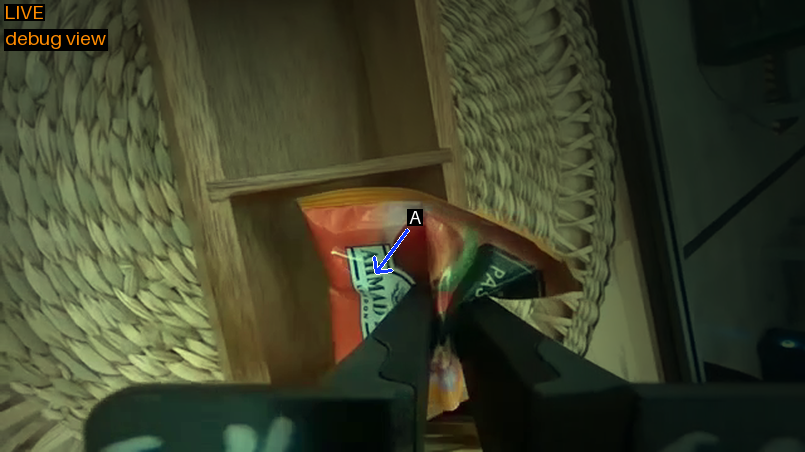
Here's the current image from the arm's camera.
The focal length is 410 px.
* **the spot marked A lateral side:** left
